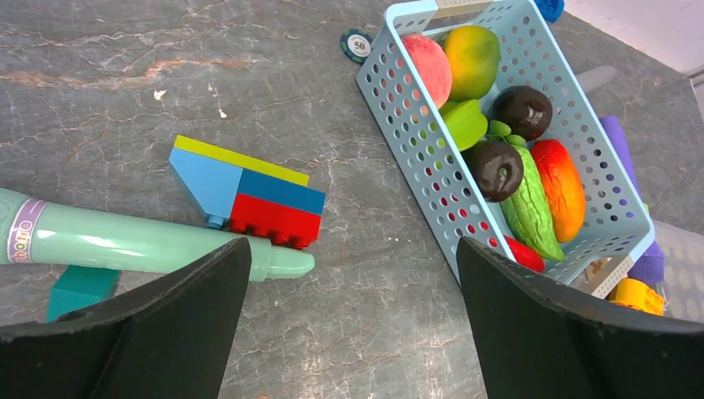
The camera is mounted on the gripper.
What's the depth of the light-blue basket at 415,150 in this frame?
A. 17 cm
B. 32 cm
B. 32 cm

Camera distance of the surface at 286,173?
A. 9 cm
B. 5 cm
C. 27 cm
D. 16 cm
C. 27 cm

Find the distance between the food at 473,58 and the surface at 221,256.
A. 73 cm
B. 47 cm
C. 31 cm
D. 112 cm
C. 31 cm

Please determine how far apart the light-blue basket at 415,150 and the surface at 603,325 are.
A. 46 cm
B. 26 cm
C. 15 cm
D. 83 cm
B. 26 cm

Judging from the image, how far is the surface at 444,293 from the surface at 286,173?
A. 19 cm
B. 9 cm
A. 19 cm

